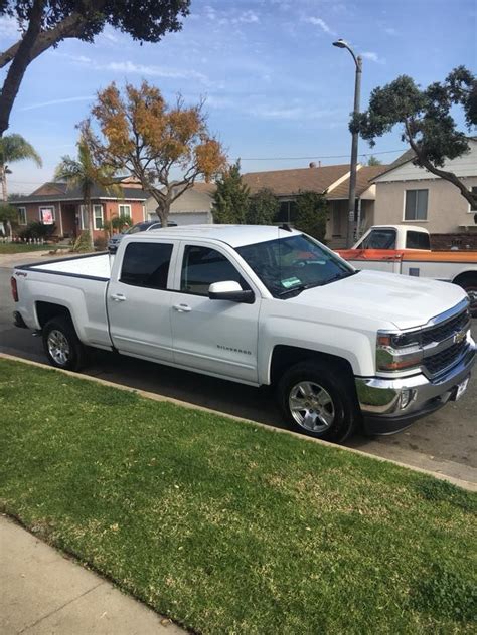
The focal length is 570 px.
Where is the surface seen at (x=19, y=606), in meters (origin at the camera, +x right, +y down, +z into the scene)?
(-1.02, 1.35, 2.65)

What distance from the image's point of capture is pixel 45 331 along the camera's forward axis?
23.3ft

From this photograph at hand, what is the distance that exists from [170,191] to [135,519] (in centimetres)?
2827

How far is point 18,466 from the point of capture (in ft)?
13.0

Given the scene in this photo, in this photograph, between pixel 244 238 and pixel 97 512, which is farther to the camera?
pixel 244 238

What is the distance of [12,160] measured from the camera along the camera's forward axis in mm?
42812

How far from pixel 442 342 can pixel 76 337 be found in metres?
4.17

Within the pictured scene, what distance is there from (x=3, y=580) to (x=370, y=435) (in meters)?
2.97

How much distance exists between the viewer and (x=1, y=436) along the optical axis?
450cm

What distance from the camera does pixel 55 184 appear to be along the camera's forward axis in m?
47.1

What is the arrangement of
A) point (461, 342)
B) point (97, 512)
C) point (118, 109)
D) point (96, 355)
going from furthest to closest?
point (118, 109)
point (96, 355)
point (461, 342)
point (97, 512)

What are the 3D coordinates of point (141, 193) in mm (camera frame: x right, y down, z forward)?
(-7409, -9482, 43406)

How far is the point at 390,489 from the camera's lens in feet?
11.9

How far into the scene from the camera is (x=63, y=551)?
9.98 feet

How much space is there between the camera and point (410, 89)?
55.1 ft

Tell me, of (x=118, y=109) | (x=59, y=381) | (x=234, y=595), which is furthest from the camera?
(x=118, y=109)

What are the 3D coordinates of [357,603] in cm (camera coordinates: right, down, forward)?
(53, 128, 255)

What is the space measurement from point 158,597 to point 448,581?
4.47 ft

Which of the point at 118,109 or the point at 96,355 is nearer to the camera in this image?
the point at 96,355

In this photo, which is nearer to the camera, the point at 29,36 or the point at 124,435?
the point at 124,435

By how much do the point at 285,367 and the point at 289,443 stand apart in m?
0.84

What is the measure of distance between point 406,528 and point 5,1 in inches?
243

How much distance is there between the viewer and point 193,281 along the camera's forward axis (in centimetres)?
548
